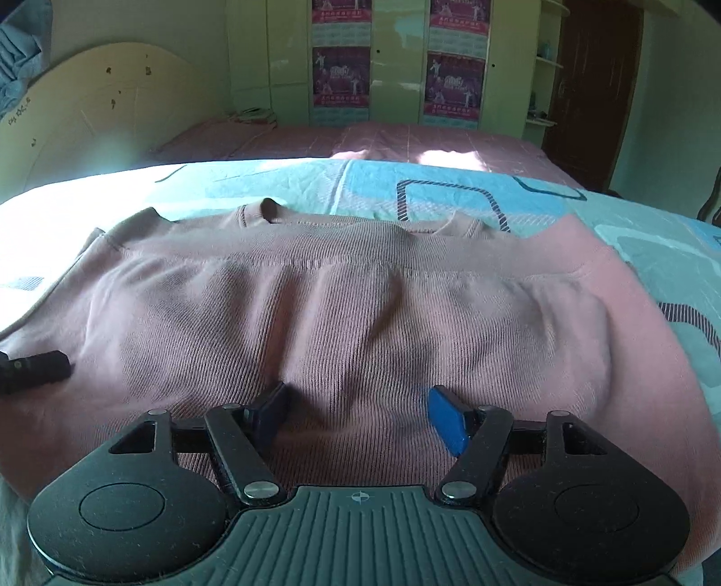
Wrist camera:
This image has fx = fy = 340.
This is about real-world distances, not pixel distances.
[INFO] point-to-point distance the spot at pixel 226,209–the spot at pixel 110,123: 131.2 centimetres.
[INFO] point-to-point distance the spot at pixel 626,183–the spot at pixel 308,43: 293.8 centimetres.
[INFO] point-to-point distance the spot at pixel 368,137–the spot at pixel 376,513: 145.5 centimetres.
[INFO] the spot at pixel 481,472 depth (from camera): 6.2 centimetres.
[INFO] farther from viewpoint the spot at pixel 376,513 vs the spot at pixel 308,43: The spot at pixel 308,43.
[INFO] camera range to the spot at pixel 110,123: 94.9 centimetres.
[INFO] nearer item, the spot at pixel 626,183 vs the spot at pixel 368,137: The spot at pixel 368,137.
